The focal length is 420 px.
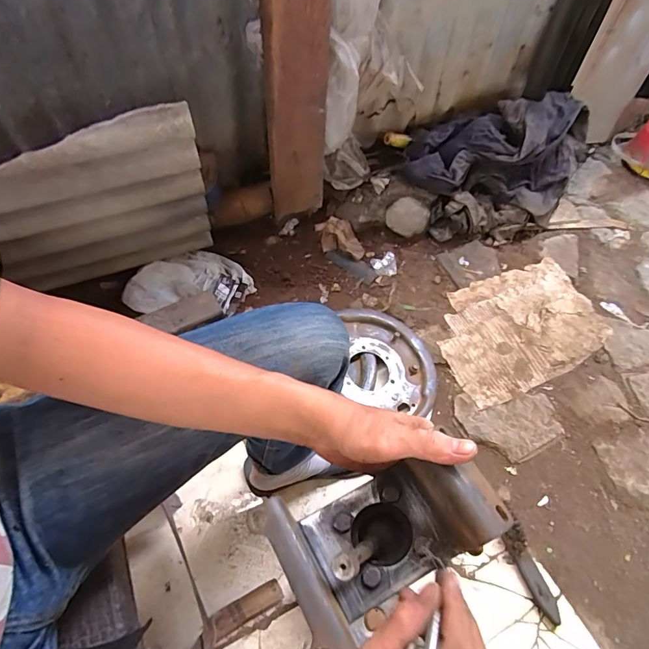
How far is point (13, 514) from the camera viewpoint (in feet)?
1.135

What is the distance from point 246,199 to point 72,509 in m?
0.856

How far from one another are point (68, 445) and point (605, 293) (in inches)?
47.48

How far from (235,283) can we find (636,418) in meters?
0.958

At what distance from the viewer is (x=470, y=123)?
3.534 ft

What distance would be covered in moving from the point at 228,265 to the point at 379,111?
20.81 inches

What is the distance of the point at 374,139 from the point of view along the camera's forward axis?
46.90 inches

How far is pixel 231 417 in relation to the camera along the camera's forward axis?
0.321 metres

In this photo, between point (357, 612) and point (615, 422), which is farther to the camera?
point (615, 422)

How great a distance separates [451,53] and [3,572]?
4.144 ft

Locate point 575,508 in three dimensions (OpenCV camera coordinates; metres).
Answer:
(0.500, 0.367, 0.772)

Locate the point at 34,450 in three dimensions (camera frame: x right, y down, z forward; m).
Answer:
(-0.242, 0.108, 0.352)

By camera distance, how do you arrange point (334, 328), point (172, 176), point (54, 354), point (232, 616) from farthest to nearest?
1. point (172, 176)
2. point (232, 616)
3. point (334, 328)
4. point (54, 354)

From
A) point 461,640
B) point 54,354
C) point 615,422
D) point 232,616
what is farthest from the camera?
point 615,422

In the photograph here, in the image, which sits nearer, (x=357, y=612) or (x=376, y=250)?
(x=357, y=612)

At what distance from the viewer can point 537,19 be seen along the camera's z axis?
112.6 cm

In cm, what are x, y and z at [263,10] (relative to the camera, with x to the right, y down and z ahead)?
(-9.5, -49.9, 77.6)

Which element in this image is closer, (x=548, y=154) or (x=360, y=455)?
(x=360, y=455)

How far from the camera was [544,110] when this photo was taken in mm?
1097

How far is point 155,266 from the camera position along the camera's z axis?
38.66 inches

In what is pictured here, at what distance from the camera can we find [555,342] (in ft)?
3.217

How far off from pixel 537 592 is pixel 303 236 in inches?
36.42

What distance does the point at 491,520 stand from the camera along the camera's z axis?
25.2cm
